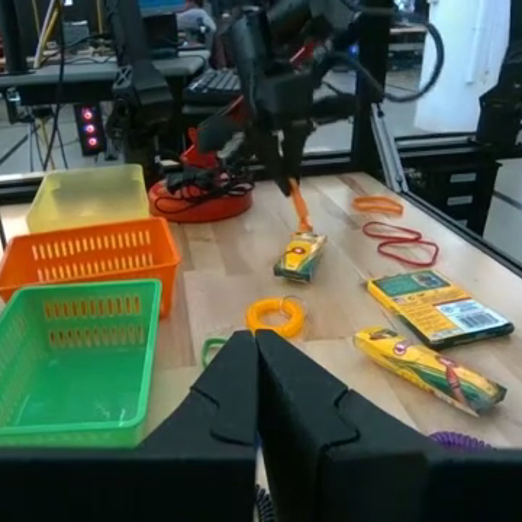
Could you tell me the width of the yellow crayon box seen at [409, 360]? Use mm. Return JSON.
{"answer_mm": 25}
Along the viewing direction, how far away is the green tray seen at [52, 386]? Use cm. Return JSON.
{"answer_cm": 34.6}
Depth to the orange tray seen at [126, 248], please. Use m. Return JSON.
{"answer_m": 0.480}
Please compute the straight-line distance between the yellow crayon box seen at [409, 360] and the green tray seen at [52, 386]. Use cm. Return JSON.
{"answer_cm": 25.4}
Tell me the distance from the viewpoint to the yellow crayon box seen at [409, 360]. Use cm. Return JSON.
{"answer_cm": 31.7}
